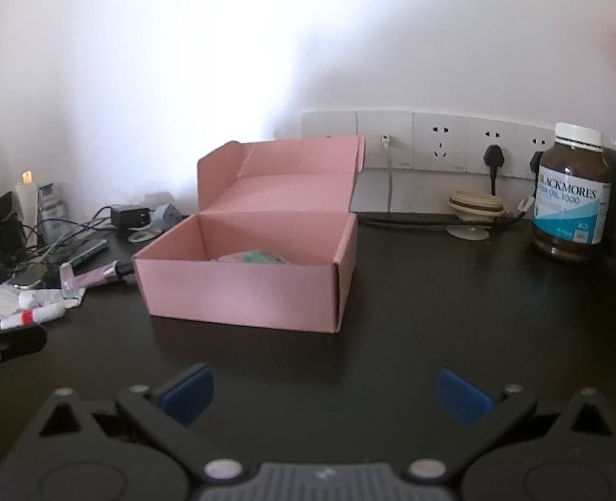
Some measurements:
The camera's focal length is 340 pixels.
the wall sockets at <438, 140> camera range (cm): 48.7
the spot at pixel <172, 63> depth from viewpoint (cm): 51.2
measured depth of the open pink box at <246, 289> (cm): 25.3
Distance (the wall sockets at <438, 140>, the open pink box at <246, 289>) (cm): 39.3
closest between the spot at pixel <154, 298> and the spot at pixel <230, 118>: spot at pixel <154, 298>
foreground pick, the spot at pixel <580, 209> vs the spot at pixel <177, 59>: spot at pixel <580, 209>
